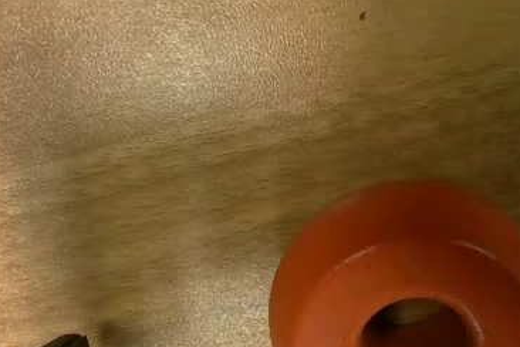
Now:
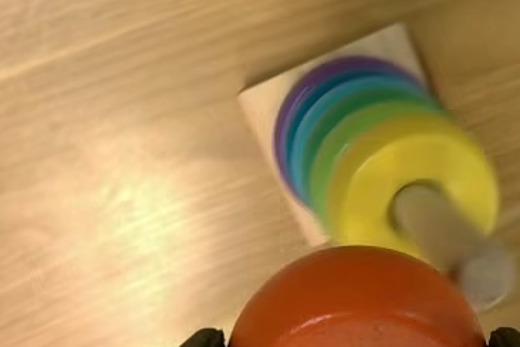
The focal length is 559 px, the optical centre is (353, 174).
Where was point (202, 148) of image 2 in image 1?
out of view
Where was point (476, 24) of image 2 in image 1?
out of view
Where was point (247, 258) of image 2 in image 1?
out of view
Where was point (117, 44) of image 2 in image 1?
out of view
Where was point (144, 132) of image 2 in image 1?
out of view
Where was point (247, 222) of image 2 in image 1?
out of view
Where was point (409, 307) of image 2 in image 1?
moved
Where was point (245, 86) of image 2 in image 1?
out of view
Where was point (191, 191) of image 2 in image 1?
out of view
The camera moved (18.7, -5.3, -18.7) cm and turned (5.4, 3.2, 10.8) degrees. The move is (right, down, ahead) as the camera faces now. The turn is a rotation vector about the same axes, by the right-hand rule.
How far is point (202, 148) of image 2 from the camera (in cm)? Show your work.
Match in image 1: out of view, so can't triangulate
Estimated depth ≈ 27.8 cm
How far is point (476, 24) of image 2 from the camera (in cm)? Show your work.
Match in image 1: out of view, so can't triangulate
Estimated depth ≈ 28.4 cm
